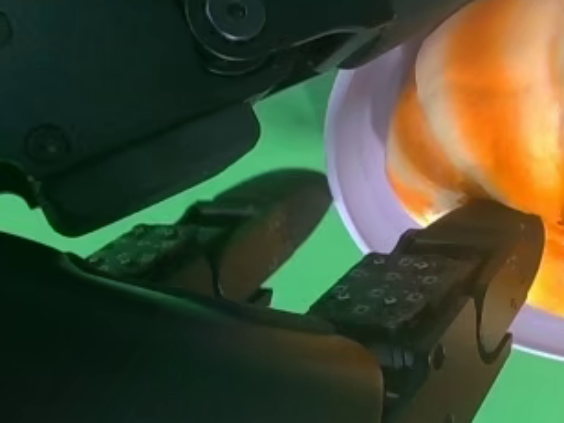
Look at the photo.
Relative to the camera, pixel (x=260, y=46) sits at a depth of 8 centimeters.
The difference in camera distance, pixel (x=367, y=125) minus pixel (x=561, y=130), is 4 centimeters.
The 3D distance between pixel (x=96, y=105) and pixel (x=504, y=28) comes to 8 centimeters.
The depth of pixel (x=504, y=28) exceeds that of pixel (x=96, y=105) by 5 centimeters.
The scene depth at pixel (x=224, y=68) is 8 centimeters.
The segment joining pixel (x=561, y=130) and pixel (x=260, y=46) has a length of 6 centimeters.
Along the camera's viewing axis, pixel (x=352, y=41) is 9 centimeters out.
